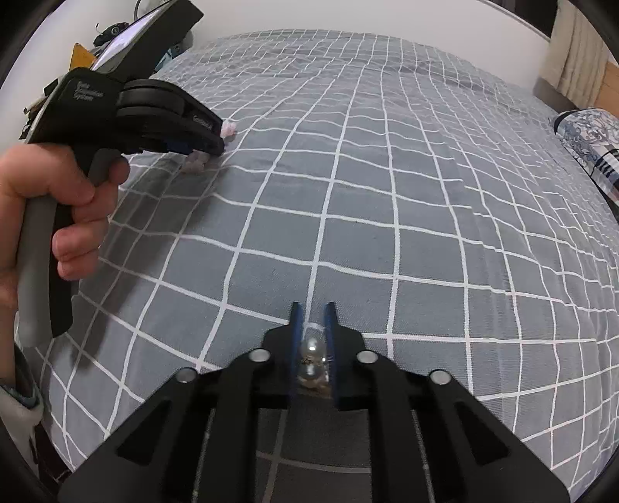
deeper of the spot at pixel (260, 252) and the spot at pixel (344, 96) - The spot at pixel (344, 96).
the spot at pixel (185, 255) z-depth - 140 mm.
depth at the spot at pixel (461, 349) - 110 mm.
nearer item, the spot at pixel (252, 276) vs the spot at pixel (153, 220) - The spot at pixel (252, 276).
lens-to-spot at pixel (160, 100) distance - 79 mm.
est. distance the spot at pixel (260, 252) to the spot at pixel (160, 100) - 105 mm.
the spot at pixel (461, 349) to the spot at pixel (252, 276) dist - 128 mm.
